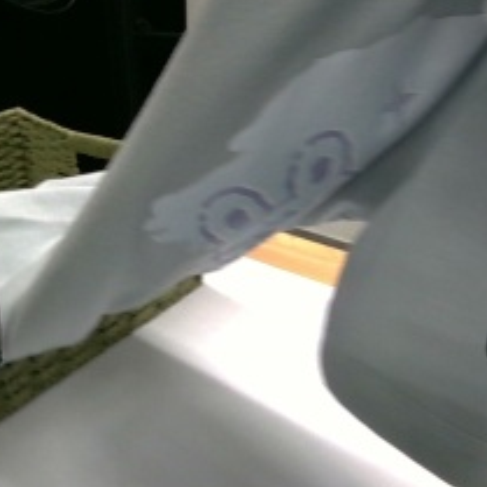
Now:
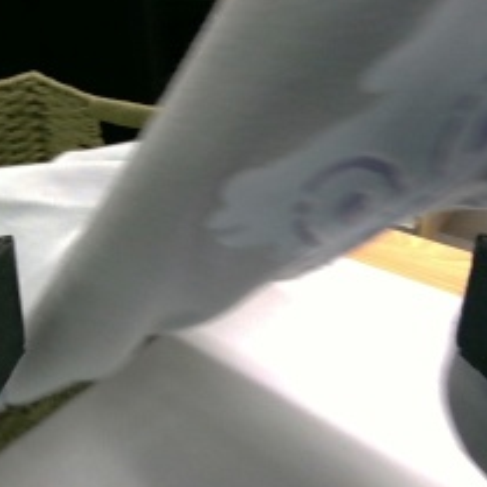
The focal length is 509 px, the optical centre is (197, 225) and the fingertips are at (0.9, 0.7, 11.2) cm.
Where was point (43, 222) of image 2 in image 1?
[27, 233]
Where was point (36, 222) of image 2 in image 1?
[21, 233]
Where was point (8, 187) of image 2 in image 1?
[0, 207]
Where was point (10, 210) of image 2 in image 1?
[1, 225]
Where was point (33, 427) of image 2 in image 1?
[17, 411]
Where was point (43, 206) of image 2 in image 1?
[27, 221]
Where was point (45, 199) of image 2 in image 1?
[29, 216]
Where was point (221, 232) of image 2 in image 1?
[153, 232]
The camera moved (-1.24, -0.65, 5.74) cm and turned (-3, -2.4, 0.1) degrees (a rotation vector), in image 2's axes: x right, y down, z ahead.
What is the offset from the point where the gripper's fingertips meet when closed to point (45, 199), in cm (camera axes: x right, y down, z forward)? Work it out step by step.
Match in image 1: (29, 216)
Lens distortion: small
Without the rotation = (29, 216) rotated by (3, 2.4, -0.1) degrees = (52, 190)
Shift in y = 190 - 199 = -9 px, too small to triangulate
Estimated depth ≈ 20.7 cm
Right of the camera = (x - centre x) · depth / focal length = (45 - 197) · 20.7 / 509 = -6.2 cm
Down from the camera = (y - centre y) · depth / focal length = (199 - 225) · 20.7 / 509 = -1.1 cm
From the fingertips = (right, down, depth) - fingertips = (-6.2, -1.1, 20.7) - (0.9, 0.7, 11.2) = (-7.1, -1.8, 9.5) cm
Between the fingers? no
